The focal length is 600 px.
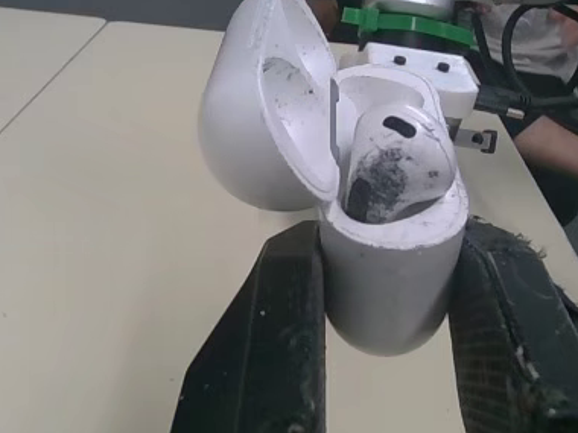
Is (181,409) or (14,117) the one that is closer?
(181,409)

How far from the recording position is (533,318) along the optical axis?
65 mm

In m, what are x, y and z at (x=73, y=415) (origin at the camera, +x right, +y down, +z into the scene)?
(-0.087, 0.081, 0.253)

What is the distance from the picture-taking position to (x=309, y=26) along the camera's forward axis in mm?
101

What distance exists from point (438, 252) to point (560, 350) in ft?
0.062

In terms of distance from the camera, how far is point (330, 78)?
9.9 cm

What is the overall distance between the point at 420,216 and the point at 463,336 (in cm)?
1.7

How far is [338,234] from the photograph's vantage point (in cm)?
7.7

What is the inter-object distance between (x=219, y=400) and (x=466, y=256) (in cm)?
3.6

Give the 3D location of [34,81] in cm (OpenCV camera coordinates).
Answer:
(-21.3, -11.4, 51.4)

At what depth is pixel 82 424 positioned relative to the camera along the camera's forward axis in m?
0.250

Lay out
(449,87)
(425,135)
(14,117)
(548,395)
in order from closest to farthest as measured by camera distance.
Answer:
1. (548,395)
2. (425,135)
3. (449,87)
4. (14,117)

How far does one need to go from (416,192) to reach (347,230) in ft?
0.035

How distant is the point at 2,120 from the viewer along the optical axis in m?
0.454

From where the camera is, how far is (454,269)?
0.080 metres

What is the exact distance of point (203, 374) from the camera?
0.067m

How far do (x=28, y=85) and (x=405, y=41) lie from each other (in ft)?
1.112

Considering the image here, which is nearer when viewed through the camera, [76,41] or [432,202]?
[432,202]

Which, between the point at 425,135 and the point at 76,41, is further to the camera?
the point at 76,41

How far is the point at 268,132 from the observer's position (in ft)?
0.254

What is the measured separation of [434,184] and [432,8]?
26.4 centimetres

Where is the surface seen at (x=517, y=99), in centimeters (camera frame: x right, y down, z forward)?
(15.0, -7.7, 37.8)

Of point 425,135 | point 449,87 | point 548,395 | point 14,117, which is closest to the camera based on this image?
point 548,395
